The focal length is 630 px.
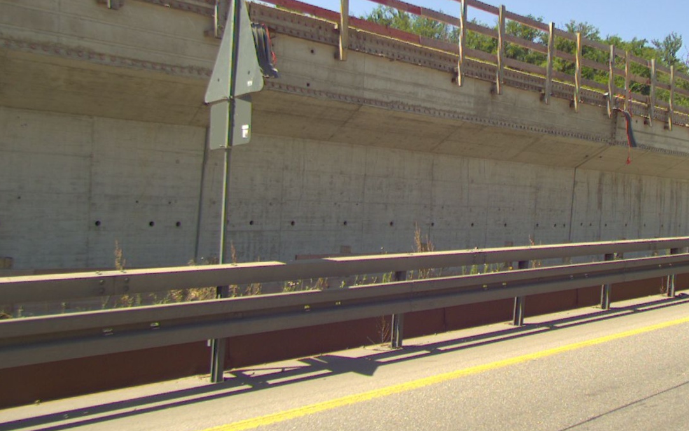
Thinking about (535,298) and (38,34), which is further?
(535,298)

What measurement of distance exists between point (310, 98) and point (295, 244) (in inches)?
99.9

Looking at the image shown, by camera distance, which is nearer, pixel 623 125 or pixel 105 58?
pixel 105 58

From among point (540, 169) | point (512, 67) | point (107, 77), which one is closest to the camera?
point (107, 77)

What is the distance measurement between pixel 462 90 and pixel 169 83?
18.1ft

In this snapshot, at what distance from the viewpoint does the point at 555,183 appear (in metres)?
15.3

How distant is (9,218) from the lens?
8687 millimetres

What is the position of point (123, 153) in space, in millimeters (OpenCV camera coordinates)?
(-3148, -870, 9429)

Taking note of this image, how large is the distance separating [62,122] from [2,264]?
6.33 ft

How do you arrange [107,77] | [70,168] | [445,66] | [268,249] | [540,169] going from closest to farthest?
[107,77] → [70,168] → [268,249] → [445,66] → [540,169]

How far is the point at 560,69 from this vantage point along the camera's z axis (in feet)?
44.0

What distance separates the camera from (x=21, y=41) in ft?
25.3

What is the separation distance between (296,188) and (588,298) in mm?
5205

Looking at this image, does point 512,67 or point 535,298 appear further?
point 512,67

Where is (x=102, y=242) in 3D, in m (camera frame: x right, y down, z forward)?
(-3.38, 0.37, 9.35)

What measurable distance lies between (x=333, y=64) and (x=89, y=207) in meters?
4.12

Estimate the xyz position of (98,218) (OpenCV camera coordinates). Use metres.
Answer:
(-3.43, 0.03, 9.31)

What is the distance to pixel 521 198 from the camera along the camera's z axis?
14578 millimetres

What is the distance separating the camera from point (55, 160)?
8966 mm

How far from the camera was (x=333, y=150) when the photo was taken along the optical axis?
11478mm

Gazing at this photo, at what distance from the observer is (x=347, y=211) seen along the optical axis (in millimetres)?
11722

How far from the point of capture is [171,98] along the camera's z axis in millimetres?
9203

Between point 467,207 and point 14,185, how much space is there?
847 centimetres
